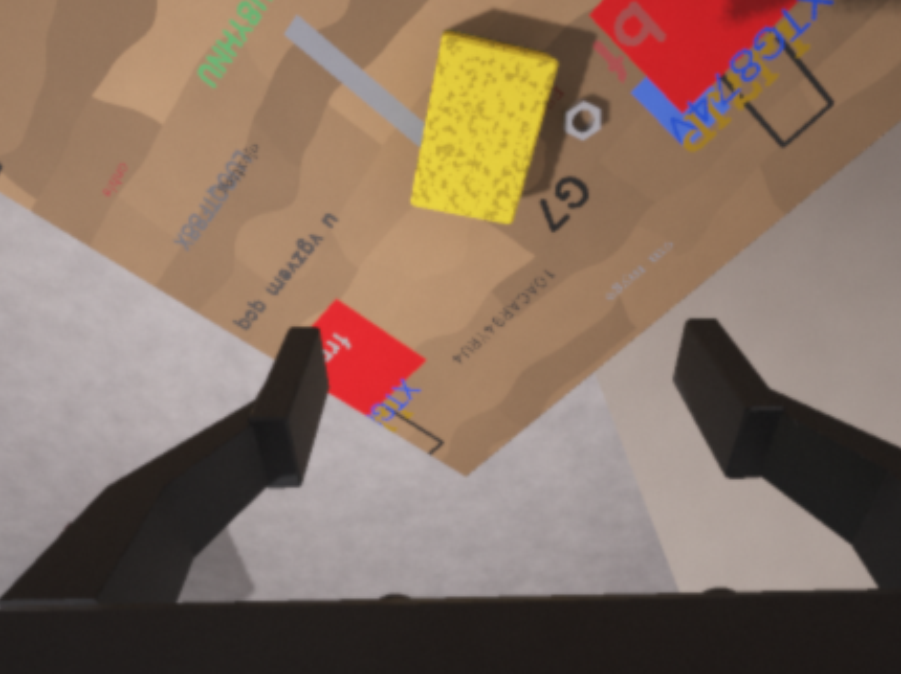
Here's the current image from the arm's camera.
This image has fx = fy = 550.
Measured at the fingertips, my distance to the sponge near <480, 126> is 7.4 in.
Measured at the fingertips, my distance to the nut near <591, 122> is 9.1 in.
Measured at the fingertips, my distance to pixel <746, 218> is 11.6 in.
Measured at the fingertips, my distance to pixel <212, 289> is 11.9 in.
